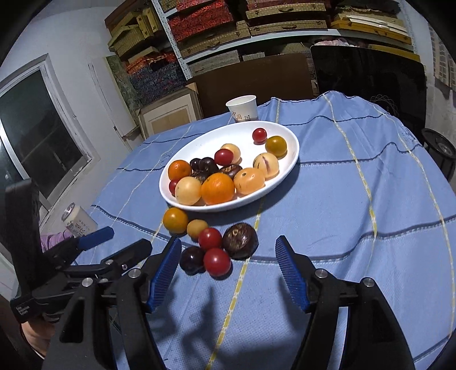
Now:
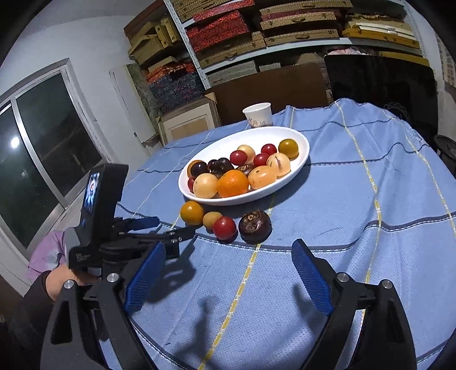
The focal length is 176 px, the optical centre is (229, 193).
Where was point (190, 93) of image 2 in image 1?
[170, 84]
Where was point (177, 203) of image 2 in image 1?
[159, 206]
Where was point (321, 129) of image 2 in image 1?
[309, 123]
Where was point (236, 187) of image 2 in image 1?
[222, 193]
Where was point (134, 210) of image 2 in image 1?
[115, 214]
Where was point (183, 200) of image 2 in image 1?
[166, 204]
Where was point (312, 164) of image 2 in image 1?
[301, 163]
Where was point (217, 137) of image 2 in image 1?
[199, 131]
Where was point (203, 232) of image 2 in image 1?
[188, 240]
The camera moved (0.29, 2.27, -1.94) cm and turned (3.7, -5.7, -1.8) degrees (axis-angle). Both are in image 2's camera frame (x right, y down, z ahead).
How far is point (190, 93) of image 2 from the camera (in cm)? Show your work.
Match in image 1: (170, 84)
Lens distortion: too large to triangulate
Depth by eye ≈ 134.2 cm
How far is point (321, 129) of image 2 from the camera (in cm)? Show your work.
Match in image 1: (309, 123)
Lens distortion: too large to triangulate
Depth by eye ≈ 35.3 cm
